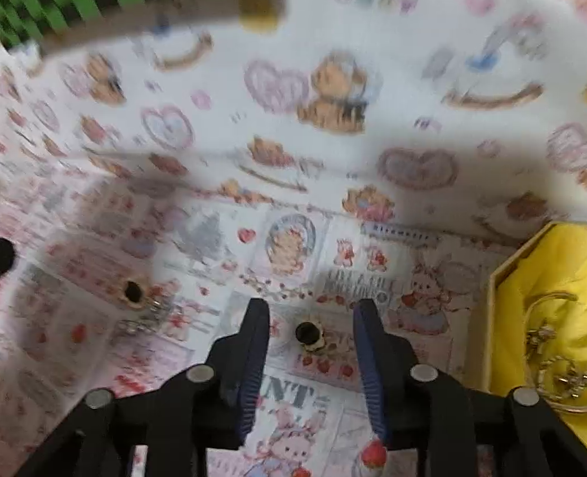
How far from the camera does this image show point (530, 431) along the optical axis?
0.054 m

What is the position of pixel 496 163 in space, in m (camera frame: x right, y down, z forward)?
(0.088, -0.032, 0.129)

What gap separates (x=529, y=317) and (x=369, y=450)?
0.307 feet

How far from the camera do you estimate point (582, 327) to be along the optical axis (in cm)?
11.6

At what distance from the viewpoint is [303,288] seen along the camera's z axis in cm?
17.8

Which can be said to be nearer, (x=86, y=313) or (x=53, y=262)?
(x=86, y=313)

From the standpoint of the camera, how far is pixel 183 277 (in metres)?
0.193

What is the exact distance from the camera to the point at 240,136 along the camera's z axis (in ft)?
0.540

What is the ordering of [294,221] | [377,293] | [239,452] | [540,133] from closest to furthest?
[540,133] → [239,452] → [377,293] → [294,221]

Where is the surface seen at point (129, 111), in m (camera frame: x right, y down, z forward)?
(-0.096, -0.072, 0.175)

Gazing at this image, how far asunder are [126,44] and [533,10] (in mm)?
173

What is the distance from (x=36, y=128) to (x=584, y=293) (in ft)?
1.322

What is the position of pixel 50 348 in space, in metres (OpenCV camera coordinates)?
(-0.154, 0.072, 0.172)

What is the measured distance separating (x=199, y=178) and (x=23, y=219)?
0.199m

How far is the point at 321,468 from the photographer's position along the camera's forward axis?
12.4 cm

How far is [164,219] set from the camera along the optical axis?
21.9cm

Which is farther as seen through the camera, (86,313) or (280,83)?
(86,313)

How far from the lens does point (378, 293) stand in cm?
16.8

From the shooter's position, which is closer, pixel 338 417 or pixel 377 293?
pixel 338 417

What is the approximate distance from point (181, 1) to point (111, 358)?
18.2 centimetres

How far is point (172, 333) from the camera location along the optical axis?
0.569 ft

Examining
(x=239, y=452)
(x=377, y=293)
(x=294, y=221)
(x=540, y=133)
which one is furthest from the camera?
(x=294, y=221)
